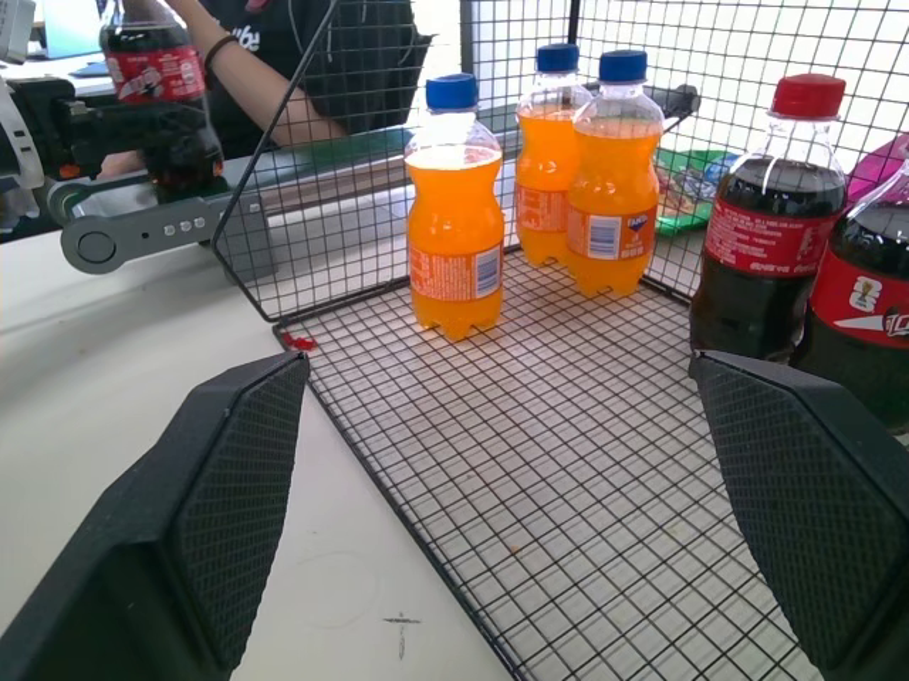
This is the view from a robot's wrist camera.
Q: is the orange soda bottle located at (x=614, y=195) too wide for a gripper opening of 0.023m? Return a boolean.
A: true
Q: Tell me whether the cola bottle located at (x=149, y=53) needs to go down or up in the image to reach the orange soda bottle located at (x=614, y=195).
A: down
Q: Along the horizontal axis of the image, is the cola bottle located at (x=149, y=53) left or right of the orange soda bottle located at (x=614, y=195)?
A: left
